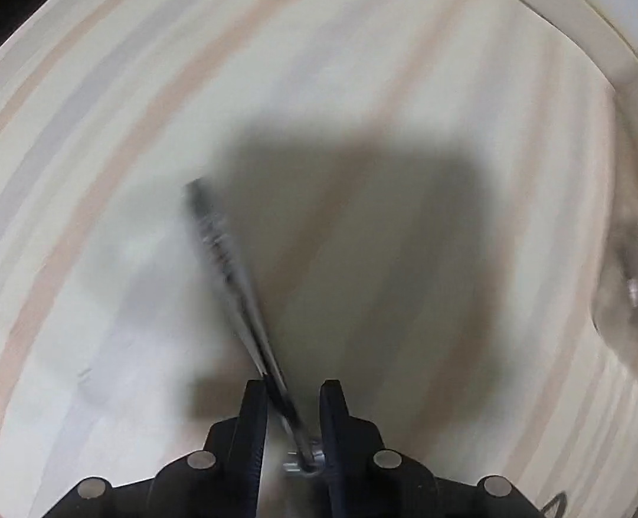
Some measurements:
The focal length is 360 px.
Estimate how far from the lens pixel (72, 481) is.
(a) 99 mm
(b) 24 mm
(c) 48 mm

(a) 99 mm

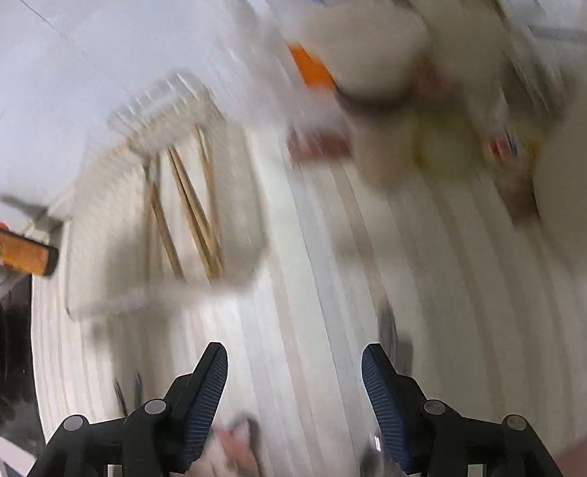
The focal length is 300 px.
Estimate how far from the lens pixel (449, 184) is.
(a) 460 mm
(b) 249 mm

(b) 249 mm

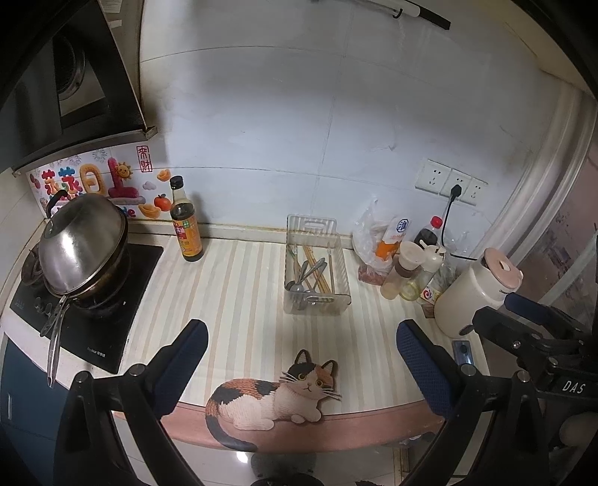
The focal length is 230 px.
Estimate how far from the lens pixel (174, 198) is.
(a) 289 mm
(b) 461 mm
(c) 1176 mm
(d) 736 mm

(b) 461 mm

